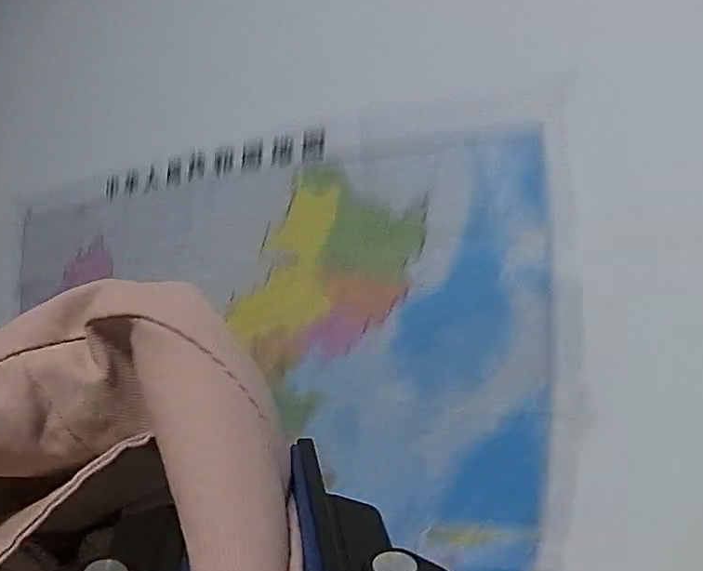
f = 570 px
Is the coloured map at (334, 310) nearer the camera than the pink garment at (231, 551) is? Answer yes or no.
no
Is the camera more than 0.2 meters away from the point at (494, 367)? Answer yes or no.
yes
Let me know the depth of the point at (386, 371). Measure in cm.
Roughly 63.9 centimeters from the viewpoint.
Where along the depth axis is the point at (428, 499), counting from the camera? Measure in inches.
About 23.7 inches.
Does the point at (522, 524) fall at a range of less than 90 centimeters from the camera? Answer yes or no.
yes
